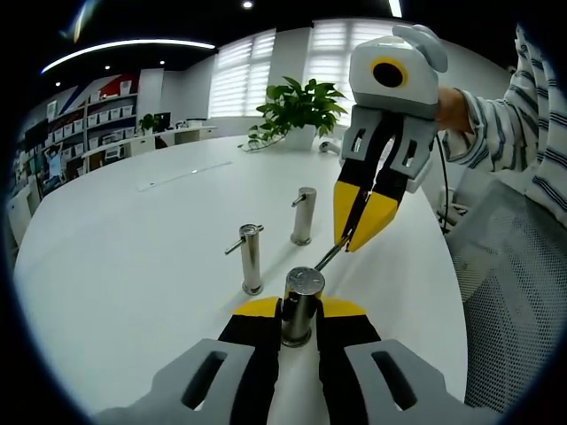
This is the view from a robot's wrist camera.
Which sits in front relative to the camera, point (446, 127) or point (283, 211)? -> point (446, 127)
Please tell me the depth of point (235, 289) as seen from the camera. Answer in millimetres. Number only. -> 150
Check: point (345, 78) nearer than 790 millimeters to camera? Yes or no? -> no
Can you tell how much farther the camera is from point (192, 187) than from point (431, 134) in millimetres? Number only. -> 227
Depth estimate for point (382, 266), please. Answer in millimetres. Number only. -> 194
Kindly provide the distance between point (431, 134) and point (192, 187). Answer in millimetres. Number only. -> 390
How far apart, point to point, are point (345, 78) and point (382, 266) in millimetres? Number only. -> 2608
